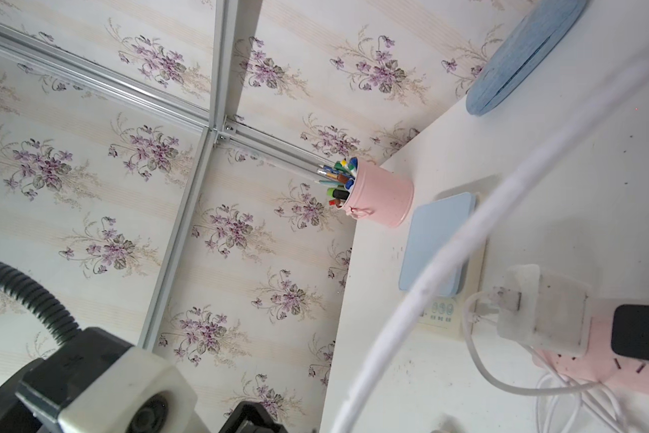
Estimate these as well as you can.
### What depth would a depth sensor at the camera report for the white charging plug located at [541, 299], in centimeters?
roughly 24.4 cm

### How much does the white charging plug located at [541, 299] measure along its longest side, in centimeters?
roughly 7.8 cm

